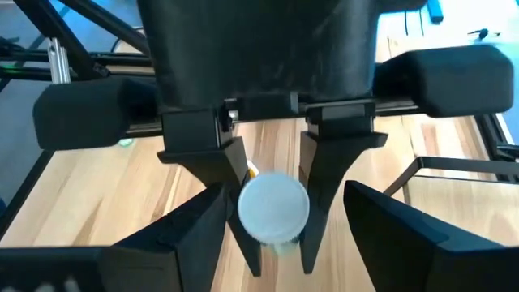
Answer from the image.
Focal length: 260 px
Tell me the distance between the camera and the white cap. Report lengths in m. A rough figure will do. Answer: about 0.10 metres
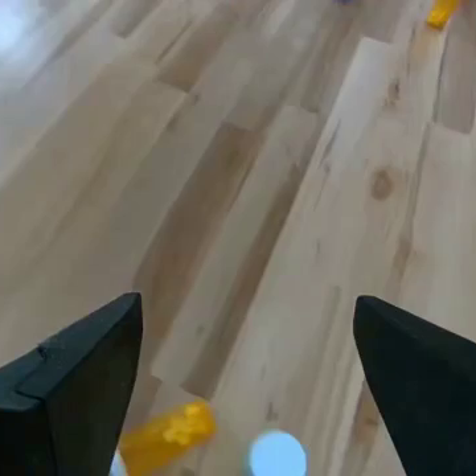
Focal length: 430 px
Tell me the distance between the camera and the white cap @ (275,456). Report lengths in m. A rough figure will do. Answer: about 0.21 metres
